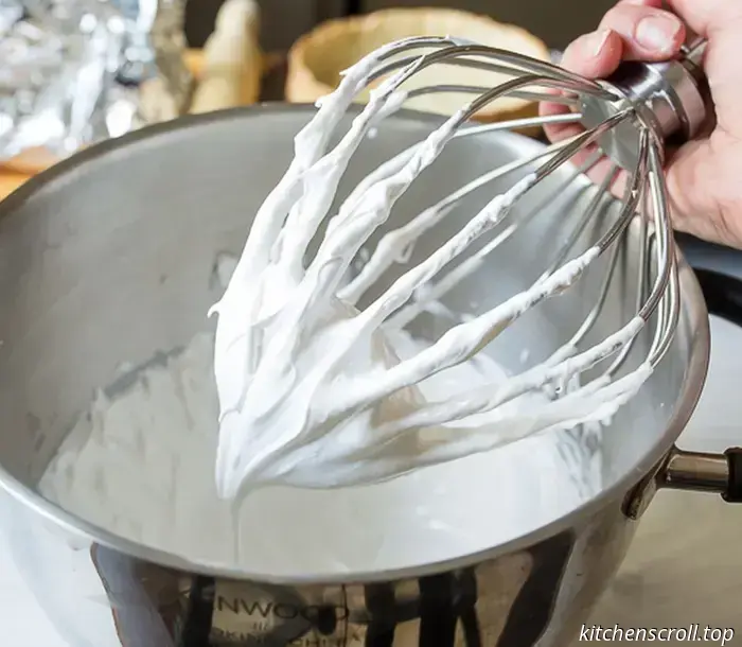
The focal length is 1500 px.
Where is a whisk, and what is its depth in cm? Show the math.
Pixel: (340, 347)
Opposite edges: (217, 457), (701, 54)
Span in pixels = sqrt((701 - 217)^2 + (457 - 54)^2) = 630 px
Actual span ≈ 18.5 cm
Distance from the camera = focal length * actual span / span in pixels = 1500 * 18.5 / 630 = 44.0 cm
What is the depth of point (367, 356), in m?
0.445
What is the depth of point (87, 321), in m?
0.506
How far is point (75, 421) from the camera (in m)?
0.514
